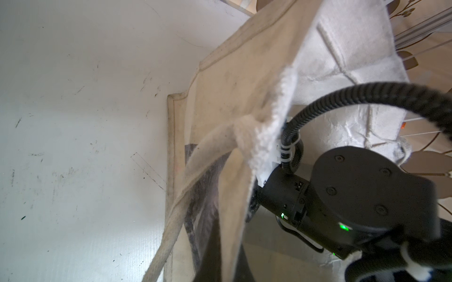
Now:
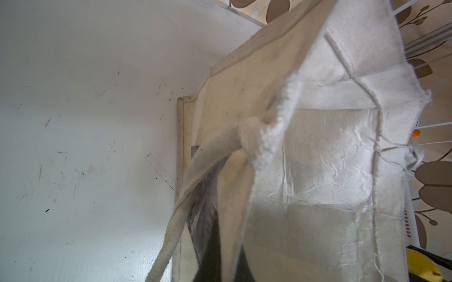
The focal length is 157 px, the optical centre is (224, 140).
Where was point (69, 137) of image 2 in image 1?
[44, 138]
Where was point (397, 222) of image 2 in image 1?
moved
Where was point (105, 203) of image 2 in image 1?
[89, 207]
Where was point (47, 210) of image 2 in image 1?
[23, 217]
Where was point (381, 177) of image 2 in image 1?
hidden
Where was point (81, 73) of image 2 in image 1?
[54, 67]
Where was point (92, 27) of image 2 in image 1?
[65, 15]
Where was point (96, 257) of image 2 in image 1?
[81, 263]
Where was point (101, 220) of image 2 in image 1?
[85, 224]
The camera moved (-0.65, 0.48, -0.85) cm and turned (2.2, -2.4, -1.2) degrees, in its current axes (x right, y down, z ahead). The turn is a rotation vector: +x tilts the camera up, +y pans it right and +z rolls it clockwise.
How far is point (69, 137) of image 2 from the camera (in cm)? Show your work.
Match in image 1: (44, 138)
Lens distortion: small
Corrected for the turn = (44, 138) rotated by (-2.2, 2.4, 1.2) degrees = (59, 140)
Parallax in x = 59 − 69 = -10 px
Pixels from centre = 59 − 224 = -165 px
Depth = (focal length × move right − pixels from centre × move ahead) / parallax = (157 × (-0.65) − (-165) × (-0.85)) / (-10) = (-102.05 − 140.25) / (-10) = -242.3 / (-10) = 24.2 cm
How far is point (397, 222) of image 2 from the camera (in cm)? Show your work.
Match in image 1: it moved, so can't triangulate
Estimated depth ≈ 21.8 cm
